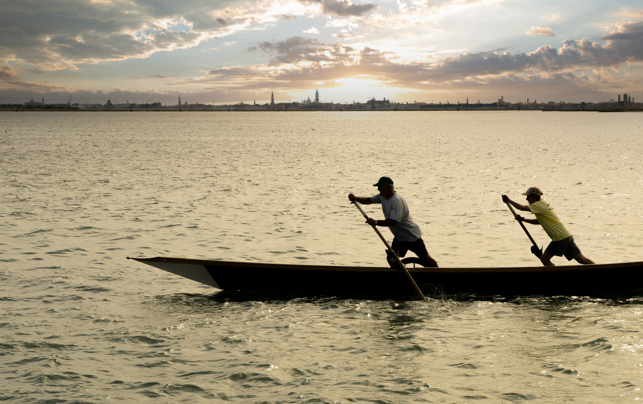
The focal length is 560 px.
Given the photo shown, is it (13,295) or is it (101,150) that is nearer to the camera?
(13,295)

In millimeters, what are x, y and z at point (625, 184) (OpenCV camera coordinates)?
(15595, -895, 28488)

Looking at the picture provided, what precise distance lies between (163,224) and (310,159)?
27909 mm

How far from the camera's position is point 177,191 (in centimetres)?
2687

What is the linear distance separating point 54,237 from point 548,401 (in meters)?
14.9

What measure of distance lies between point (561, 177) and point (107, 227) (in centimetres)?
2507

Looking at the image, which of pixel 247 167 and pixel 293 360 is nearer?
pixel 293 360

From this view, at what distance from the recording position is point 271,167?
129ft

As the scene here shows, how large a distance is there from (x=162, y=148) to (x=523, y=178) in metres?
40.1

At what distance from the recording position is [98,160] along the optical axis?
144 feet

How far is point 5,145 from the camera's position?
61216 millimetres

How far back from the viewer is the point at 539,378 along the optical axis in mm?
7783

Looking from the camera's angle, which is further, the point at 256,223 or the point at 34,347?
the point at 256,223

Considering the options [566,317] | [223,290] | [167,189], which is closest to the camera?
[566,317]

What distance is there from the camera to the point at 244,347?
9.09 meters

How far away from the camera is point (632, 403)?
698cm

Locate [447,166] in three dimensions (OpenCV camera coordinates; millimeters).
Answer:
(8931, -2486, 39389)

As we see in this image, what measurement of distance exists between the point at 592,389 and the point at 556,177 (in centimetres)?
2705

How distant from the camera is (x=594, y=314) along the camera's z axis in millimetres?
10591

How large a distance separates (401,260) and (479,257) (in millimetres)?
3723

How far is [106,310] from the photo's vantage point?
35.7 feet

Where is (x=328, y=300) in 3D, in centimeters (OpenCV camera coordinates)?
(15, 202, 1152)

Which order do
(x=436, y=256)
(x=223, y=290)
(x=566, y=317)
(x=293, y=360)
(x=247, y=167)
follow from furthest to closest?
1. (x=247, y=167)
2. (x=436, y=256)
3. (x=223, y=290)
4. (x=566, y=317)
5. (x=293, y=360)
